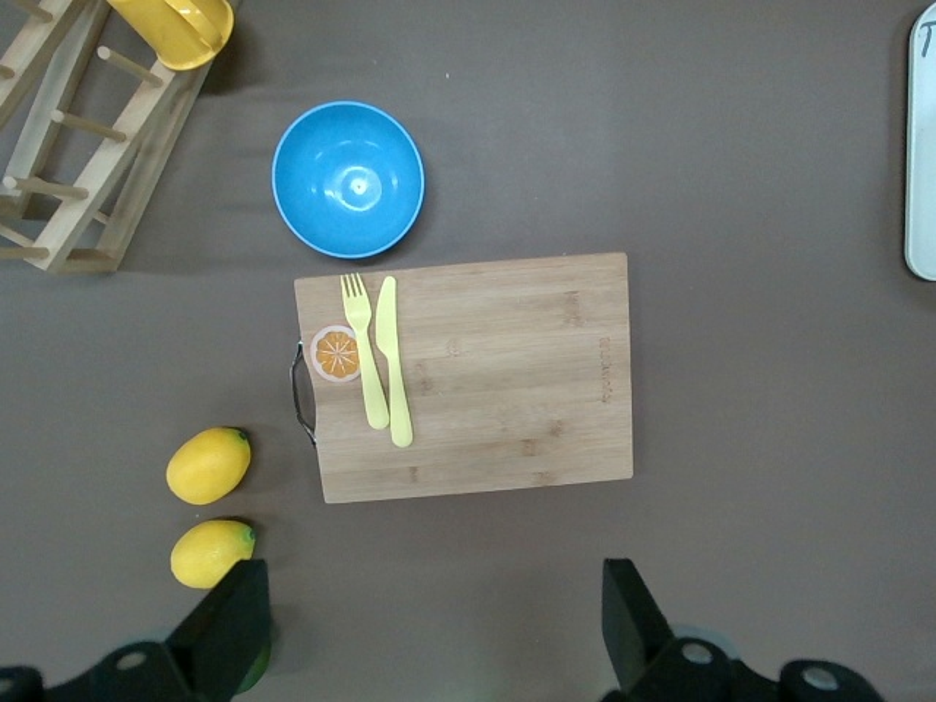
Imagine someone sliding the cutting board near (x=515, y=347) over to the orange near (x=337, y=361). Right or left, in the image?
Left.
Is the orange near (x=337, y=361) slimmer than 2 cm? Reply YES or NO.
NO.
